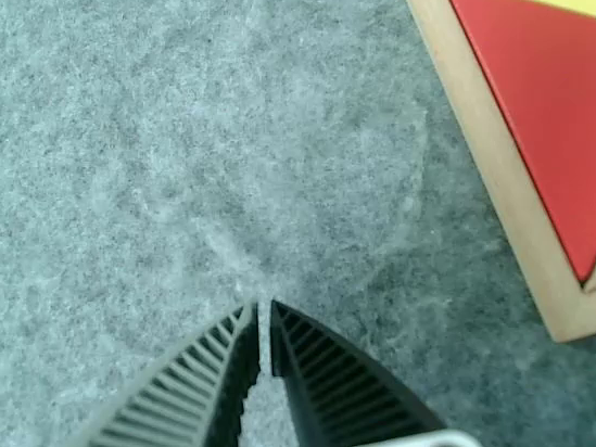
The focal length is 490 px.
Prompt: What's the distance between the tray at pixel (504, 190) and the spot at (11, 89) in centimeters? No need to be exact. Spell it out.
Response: nineteen centimetres

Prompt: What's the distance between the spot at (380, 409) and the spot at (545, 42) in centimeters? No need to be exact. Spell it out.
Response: eleven centimetres

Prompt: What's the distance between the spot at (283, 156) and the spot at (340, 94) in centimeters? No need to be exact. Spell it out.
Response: three centimetres

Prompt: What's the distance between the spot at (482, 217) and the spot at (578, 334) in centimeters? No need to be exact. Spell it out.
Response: four centimetres

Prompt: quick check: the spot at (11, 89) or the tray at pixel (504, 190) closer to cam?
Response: the tray at pixel (504, 190)

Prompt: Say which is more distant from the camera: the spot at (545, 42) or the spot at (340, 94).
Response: the spot at (340, 94)

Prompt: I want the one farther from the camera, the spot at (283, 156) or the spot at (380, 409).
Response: the spot at (283, 156)

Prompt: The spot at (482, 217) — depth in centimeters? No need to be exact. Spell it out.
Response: fourteen centimetres

